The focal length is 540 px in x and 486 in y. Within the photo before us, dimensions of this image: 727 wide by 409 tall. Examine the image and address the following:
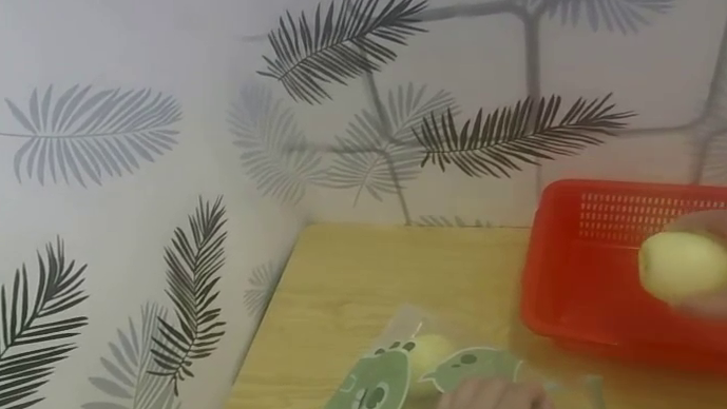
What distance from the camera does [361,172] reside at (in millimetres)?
809

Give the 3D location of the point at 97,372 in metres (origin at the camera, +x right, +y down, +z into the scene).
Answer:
(-0.242, 0.170, 0.501)

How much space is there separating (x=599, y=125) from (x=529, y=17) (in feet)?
0.605

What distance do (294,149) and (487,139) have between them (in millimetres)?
280

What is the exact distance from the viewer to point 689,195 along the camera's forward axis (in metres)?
0.683

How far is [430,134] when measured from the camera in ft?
2.358

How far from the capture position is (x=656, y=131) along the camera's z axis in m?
0.665

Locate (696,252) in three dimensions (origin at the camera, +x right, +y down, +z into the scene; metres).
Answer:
(0.272, 0.044, 0.438)

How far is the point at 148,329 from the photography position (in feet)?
1.811

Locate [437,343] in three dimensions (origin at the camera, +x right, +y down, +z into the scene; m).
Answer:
(0.089, 0.184, 0.645)

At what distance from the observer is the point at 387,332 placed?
28.91 inches

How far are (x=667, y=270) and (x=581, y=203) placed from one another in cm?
30.3

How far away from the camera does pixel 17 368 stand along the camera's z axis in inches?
17.21

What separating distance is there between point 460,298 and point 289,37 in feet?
1.441

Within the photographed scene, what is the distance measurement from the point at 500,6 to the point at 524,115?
0.159 meters

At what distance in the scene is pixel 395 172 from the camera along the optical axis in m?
0.798

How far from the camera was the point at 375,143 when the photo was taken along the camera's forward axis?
0.761m

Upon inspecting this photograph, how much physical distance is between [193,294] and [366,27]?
400 millimetres
